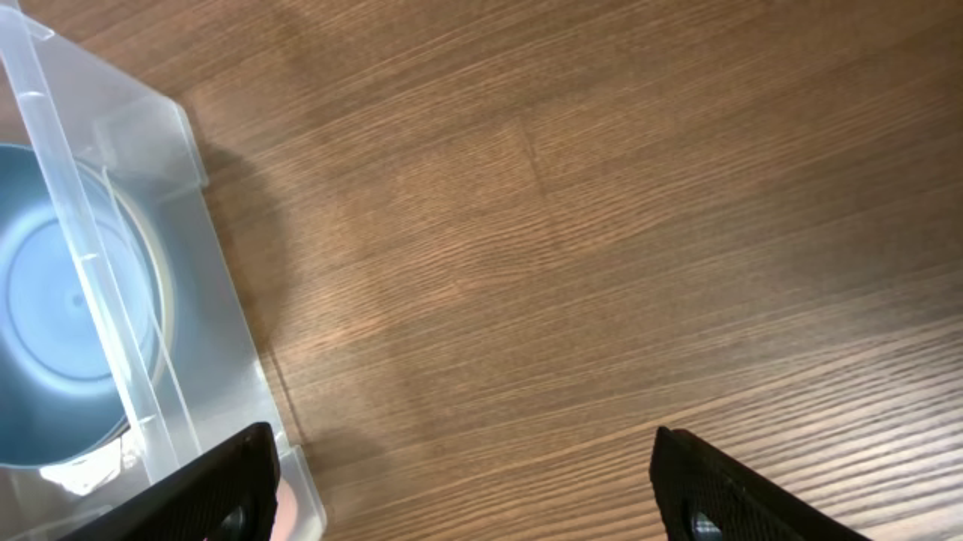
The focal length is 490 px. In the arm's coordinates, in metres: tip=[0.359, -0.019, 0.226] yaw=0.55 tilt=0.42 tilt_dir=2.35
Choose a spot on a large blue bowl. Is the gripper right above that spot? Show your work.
Large blue bowl: at (62, 411)
Where the gripper would land: (514, 313)
Gap right in the picture ≈ -0.313 m
Gap up in the picture ≈ -0.069 m
Picture right, in the arm's axes = (cos(yaw), sin(yaw)) = (cos(0.55), sin(0.55)) = (0.853, 0.523)
Picture up, in the arm's axes = (-sin(yaw), cos(yaw)) = (-0.523, 0.853)
Move = gap right × picture right + gap up × picture up = -0.313 × (0.853, 0.523) + (-0.069) × (-0.523, 0.853) = (-0.231, -0.223) m
New position = tip + move = (0.359, -0.019) + (-0.231, -0.223) = (0.128, -0.242) m
Distance to move = √((-0.231)² + (-0.223)²) = 0.321 m
Lined up (within 0.02 m)? 0.321 ≥ 0.02, so no
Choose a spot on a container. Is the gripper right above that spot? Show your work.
Container: at (131, 290)
Where the gripper would land: (514, 313)
Gap right in the picture ≈ -0.190 m
Gap up in the picture ≈ 0.021 m
Picture right, in the arm's axes = (cos(yaw), sin(yaw)) = (cos(0.55), sin(0.55)) = (0.853, 0.523)
Picture up, in the arm's axes = (-sin(yaw), cos(yaw)) = (-0.523, 0.853)
Move = gap right × picture right + gap up × picture up = -0.190 × (0.853, 0.523) + 0.021 × (-0.523, 0.853) = (-0.173, -0.081) m
New position = tip + move = (0.359, -0.019) + (-0.173, -0.081) = (0.186, -0.100) m
Distance to move = √((-0.173)² + (-0.081)²) = 0.191 m
Lined up (within 0.02 m)? 0.191 ≥ 0.02, so no
